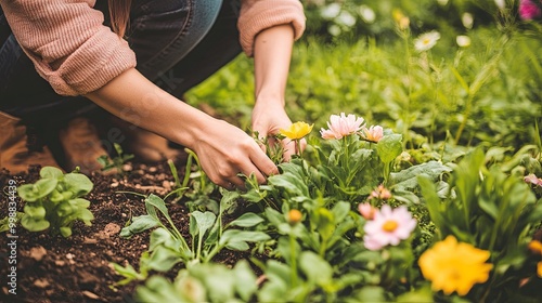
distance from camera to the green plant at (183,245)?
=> About 43.8 inches.
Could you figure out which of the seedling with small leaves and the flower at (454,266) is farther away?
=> The seedling with small leaves.
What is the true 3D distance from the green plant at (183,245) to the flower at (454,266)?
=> About 15.3 inches.
